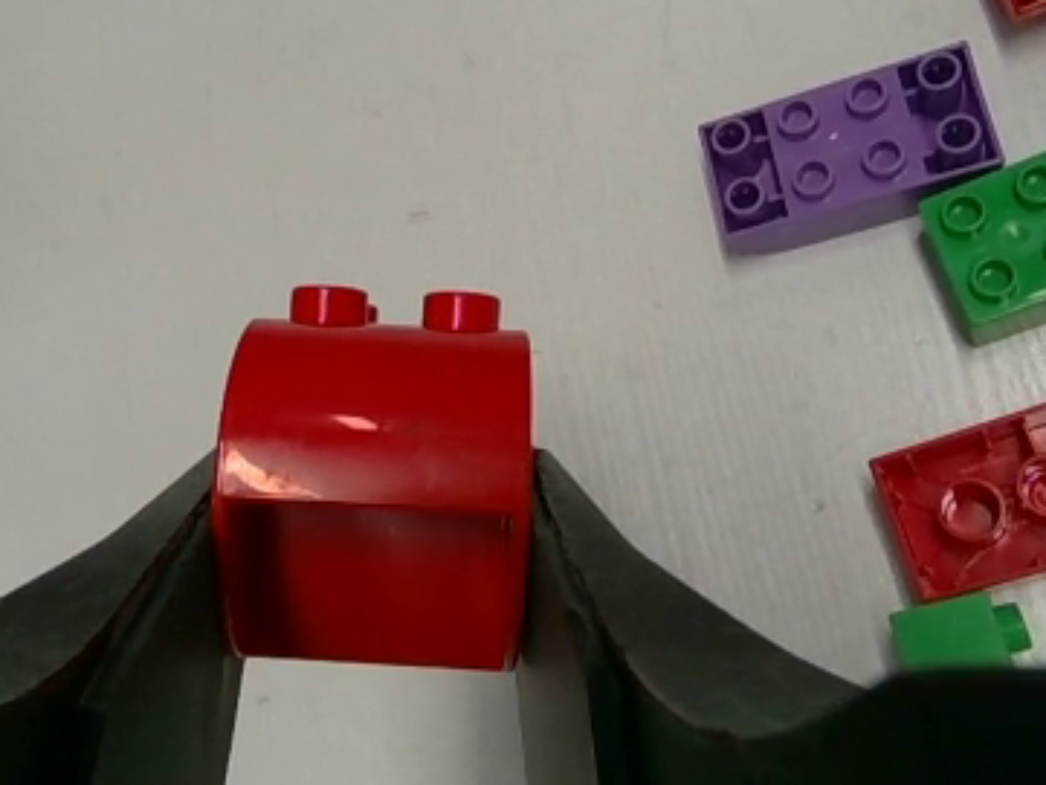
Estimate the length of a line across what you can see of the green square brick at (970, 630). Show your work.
Physical span: about 2.8 cm
Opposite edges: (894, 633), (1027, 628)
Span in the image = sqrt((1027 - 894)^2 + (633 - 628)^2) = 133 px
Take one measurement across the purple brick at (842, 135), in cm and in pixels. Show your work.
Physical span: about 3.5 cm
Opposite edges: (826, 85), (871, 225)
Span in the image = sqrt((871 - 826)^2 + (225 - 85)^2) = 147 px
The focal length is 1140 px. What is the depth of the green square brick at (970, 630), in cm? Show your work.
Distance from the camera = focal length * physical span / span in the image = 1140 * 2.8 / 133 = 24.0 cm
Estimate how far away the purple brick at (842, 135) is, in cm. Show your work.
Distance from the camera = focal length * physical span / span in the image = 1140 * 3.5 / 147 = 27.1 cm
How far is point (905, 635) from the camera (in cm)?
22.5
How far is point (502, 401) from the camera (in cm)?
11.9
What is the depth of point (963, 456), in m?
0.241
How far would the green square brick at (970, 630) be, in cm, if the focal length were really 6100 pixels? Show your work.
Distance from the camera = focal length * physical span / span in the image = 6100 * 2.8 / 133 = 128.4 cm
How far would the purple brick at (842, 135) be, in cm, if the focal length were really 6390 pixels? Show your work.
Distance from the camera = focal length * physical span / span in the image = 6390 * 3.5 / 147 = 152.1 cm
